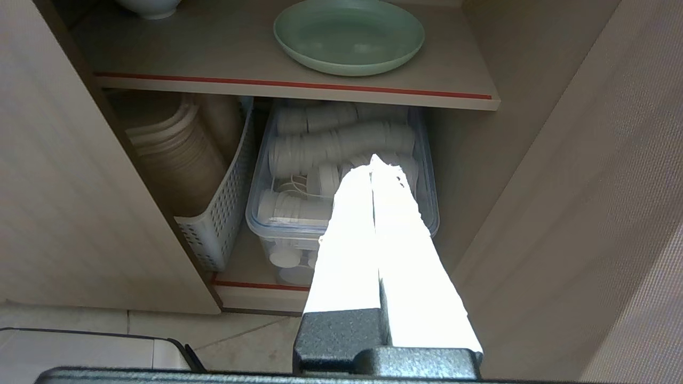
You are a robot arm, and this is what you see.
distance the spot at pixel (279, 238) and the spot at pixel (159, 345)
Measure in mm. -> 210 millimeters.
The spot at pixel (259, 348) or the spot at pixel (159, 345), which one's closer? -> The spot at pixel (159, 345).
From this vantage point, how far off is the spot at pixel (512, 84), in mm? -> 390 millimeters.
